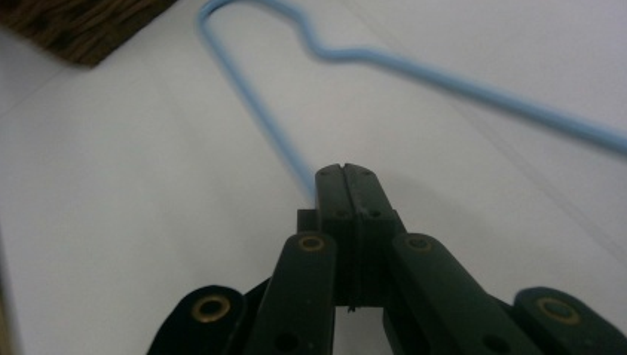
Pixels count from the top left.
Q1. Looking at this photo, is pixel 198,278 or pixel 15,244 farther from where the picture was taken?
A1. pixel 15,244

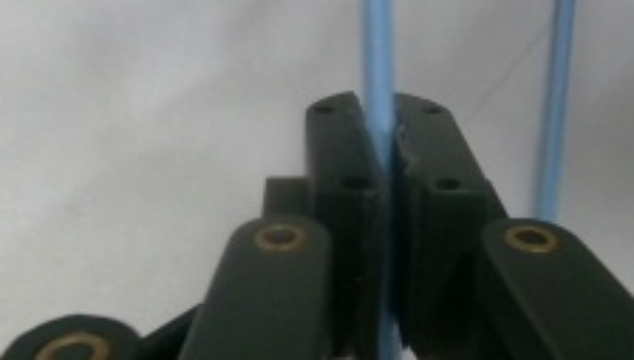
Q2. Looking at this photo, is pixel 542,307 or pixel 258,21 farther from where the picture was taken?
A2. pixel 258,21

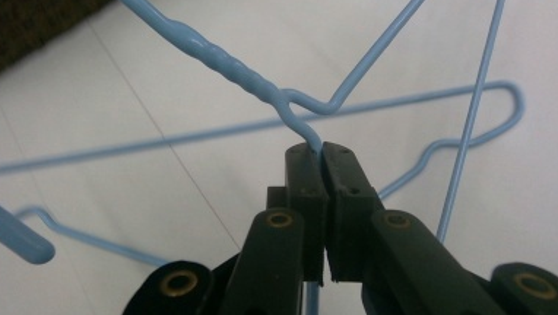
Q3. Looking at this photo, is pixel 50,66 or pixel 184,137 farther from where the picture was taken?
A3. pixel 50,66

